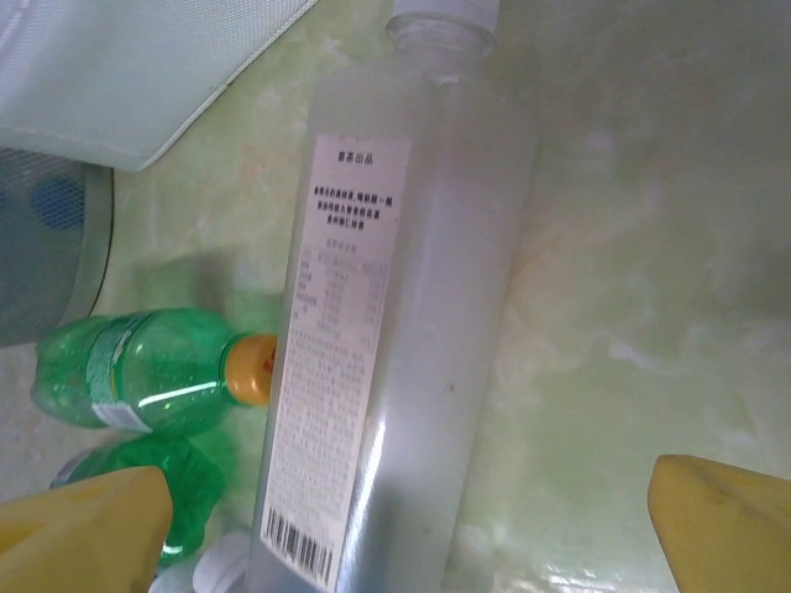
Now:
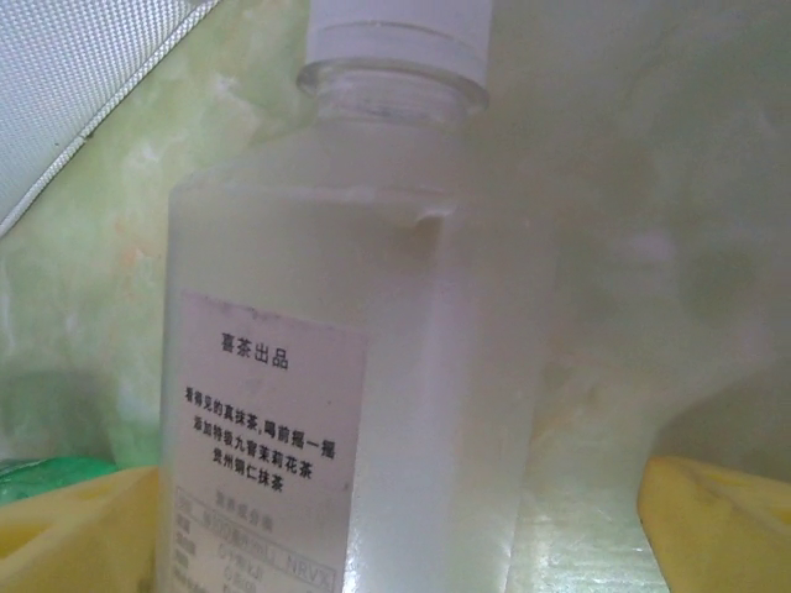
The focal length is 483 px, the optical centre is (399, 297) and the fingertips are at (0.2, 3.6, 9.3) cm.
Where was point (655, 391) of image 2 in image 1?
[594, 233]
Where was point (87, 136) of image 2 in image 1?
[229, 84]
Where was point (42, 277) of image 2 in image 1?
[183, 190]
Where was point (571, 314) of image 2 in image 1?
[545, 187]
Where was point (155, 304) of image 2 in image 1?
[267, 203]
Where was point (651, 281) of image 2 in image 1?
[596, 163]
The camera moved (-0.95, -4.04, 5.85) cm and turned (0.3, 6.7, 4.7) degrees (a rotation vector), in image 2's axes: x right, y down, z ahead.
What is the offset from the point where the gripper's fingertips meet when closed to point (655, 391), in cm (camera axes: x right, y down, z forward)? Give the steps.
Match in image 1: (594, 233)
Lens distortion: small
With the camera's turn undone = (594, 233) rotated by (-0.3, -6.7, -4.7) degrees = (525, 225)
Disparity in y = 225 - 391 = -166 px
Pixels from centre = 225 - 297 = -72 px
Depth = (focal length × move down - pixels from centre × move ahead) / disparity = (483 × (-4.04) - (-72) × 5.85) / (-166) = (-1951.32 - (-421.2)) / (-166) = -1530.12 / (-166) = 9.2 cm
Right of the camera = (x - centre x) × depth / focal length = (655 - 399) × 9.2 / 483 = 4.9 cm
Down from the camera = (y - centre y) × depth / focal length = (391 - 297) × 9.2 / 483 = 1.8 cm
From the fingertips = (right, down, depth) - fingertips = (4.9, 1.8, 9.2) - (0.2, 3.6, 9.3) = (4.7, -1.8, -0.1) cm
Between the fingers? maybe
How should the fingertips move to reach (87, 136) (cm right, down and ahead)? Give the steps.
Match in image 1: (229, 84)
Lens distortion: small
With the camera's turn undone = (229, 84) rotated by (-0.3, -6.7, -4.7) degrees = (145, 94)
Disparity in x = 145 - 87 = 58 px
Pixels from centre = 145 - 399 = -254 px
Depth = (focal length × move right - pixels from centre × move ahead) / disparity = (483 × (-0.95) - (-254) × 5.85) / 58 = (-458.85 - (-1485.9)) / 58 = 1027.05 / 58 = 17.7 cm
Right of the camera ≈ -11.6 cm
Down from the camera ≈ -6.0 cm
From the fingertips = (right, down, depth) - fingertips = (-11.6, -6.0, 17.7) - (0.2, 3.6, 9.3) = (-11.8, -9.6, 8.4) cm
Between the fingers? no
